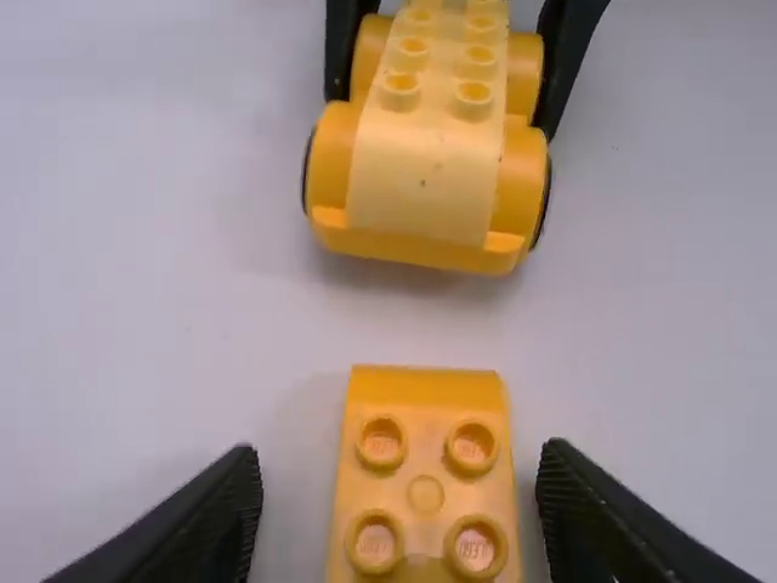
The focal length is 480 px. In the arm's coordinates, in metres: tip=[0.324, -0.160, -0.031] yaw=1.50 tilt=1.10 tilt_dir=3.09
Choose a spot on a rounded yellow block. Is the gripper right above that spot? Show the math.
Rounded yellow block: pixel (525, 47)
Where the gripper would land: (401, 468)
Gap right in the image ≈ 0.037 m
Gap up in the image ≈ 0.107 m
Image right, in the arm's axes = (cos(yaw), sin(yaw)) = (cos(1.50), sin(1.50)) = (0.071, 0.997)
Image up, in the arm's axes = (-sin(yaw), cos(yaw)) = (-0.997, 0.071)
Move = gap right × image right + gap up × image up = 0.037 × (0.071, 0.997) + 0.107 × (-0.997, 0.071) = (-0.104, 0.044) m
Goal = tip + move = (0.324, -0.160) + (-0.104, 0.044) = (0.220, -0.116) m
Length of the move = √((-0.104)² + 0.044²) = 0.113 m
Lined up (within 0.02 m)? 0.113 ≥ 0.02, so no
